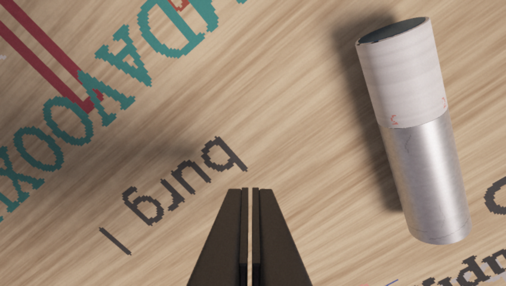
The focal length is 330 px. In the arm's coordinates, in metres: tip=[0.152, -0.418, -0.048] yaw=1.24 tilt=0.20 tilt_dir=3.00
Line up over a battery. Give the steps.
Battery: pixel (416, 128)
Spot straight below the gripper: (253, 167)
Offset right in the image ≈ 0.043 m
Offset up in the image ≈ 0.021 m
Image right, in the arm's axes = (cos(yaw), sin(yaw)) = (cos(1.24), sin(1.24)) = (0.325, 0.946)
Image up, in the arm's axes = (-sin(yaw), cos(yaw)) = (-0.946, 0.325)
Move = offset right × image right + offset up × image up = 0.043 × (0.325, 0.946) + 0.021 × (-0.946, 0.325) = (-0.006, 0.048) m
New position = tip + move = (0.152, -0.418) + (-0.006, 0.048) = (0.146, -0.370) m
Length of the move = √((-0.006)² + 0.048²) = 0.048 m
Lined up already (within 0.02 m)? 0.048 ≥ 0.02, so no
